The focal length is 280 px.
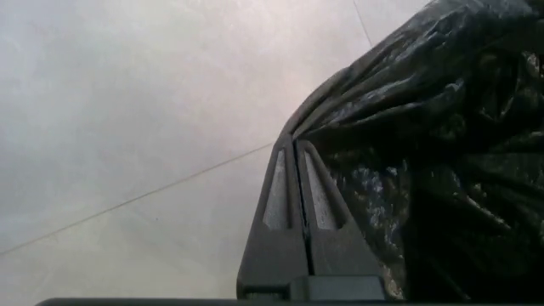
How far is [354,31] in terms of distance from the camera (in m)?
0.47

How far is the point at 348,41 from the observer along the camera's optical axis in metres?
0.47

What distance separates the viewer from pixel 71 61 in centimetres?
38.6

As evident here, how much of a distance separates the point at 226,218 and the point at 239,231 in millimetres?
27

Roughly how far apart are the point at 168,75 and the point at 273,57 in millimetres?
164

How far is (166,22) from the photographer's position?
0.41 metres

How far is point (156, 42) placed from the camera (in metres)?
0.41

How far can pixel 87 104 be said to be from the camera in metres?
0.39

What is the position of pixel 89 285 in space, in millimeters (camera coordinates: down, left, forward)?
(181, 247, 377)

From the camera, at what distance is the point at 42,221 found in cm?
37.5

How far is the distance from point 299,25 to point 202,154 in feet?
0.88

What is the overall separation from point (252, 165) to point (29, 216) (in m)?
0.31

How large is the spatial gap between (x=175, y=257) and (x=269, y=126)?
23.7cm

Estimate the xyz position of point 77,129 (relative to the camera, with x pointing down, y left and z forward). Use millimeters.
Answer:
(-34, 268, 385)

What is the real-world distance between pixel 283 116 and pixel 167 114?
175 mm

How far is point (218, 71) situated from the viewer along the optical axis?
423 millimetres

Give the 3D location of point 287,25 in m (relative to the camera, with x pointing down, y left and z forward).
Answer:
(-0.211, -0.030, 0.457)

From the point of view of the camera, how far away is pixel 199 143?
41.0cm
